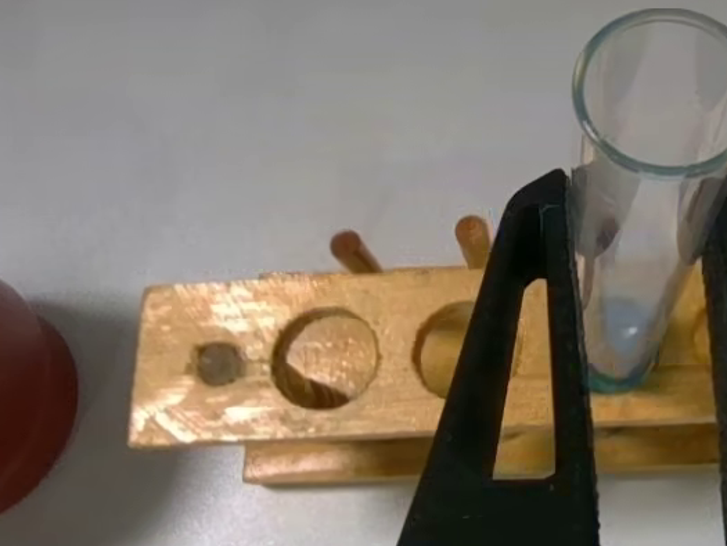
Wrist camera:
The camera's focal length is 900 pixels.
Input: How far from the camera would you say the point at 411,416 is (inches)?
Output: 7.4 inches
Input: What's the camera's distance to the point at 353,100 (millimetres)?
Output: 324 millimetres
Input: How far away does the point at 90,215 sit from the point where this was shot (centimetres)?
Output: 33.2 centimetres
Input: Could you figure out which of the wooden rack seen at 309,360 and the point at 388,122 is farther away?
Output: The point at 388,122
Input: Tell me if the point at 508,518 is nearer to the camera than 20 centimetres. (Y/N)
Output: Y
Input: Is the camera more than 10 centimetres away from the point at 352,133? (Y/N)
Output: Y
